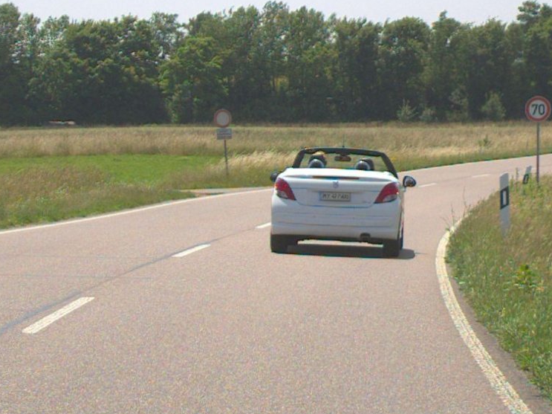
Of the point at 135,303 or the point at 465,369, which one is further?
the point at 135,303

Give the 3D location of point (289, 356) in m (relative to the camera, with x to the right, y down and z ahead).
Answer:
(0.09, 0.99, 17.08)

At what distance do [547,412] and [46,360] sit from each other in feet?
12.9

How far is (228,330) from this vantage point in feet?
62.8

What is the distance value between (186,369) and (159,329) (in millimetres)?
3114

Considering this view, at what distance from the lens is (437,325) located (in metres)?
20.0

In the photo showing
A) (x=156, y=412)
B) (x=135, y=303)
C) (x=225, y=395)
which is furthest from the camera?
(x=135, y=303)

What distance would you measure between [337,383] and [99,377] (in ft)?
4.68

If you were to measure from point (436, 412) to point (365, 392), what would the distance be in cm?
83

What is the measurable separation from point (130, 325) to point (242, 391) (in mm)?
4568

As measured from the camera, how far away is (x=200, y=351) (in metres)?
17.2

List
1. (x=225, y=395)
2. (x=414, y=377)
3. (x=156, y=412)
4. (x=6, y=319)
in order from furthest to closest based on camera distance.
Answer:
(x=6, y=319), (x=414, y=377), (x=225, y=395), (x=156, y=412)

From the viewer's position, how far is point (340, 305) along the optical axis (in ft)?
72.6

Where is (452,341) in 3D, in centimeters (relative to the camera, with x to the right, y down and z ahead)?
(128, 97, 1851)

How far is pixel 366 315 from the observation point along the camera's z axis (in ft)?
68.1

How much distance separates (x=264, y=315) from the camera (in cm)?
2048

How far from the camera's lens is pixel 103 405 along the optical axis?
45.2 ft

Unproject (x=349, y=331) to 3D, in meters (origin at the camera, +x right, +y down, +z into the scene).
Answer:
(0.55, 0.93, 19.28)

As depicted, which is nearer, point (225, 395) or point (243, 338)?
point (225, 395)

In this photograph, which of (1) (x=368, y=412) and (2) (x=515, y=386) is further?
(2) (x=515, y=386)

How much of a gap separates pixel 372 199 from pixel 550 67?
2797cm

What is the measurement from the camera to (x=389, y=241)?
32.2 m

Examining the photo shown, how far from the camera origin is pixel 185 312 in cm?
2076
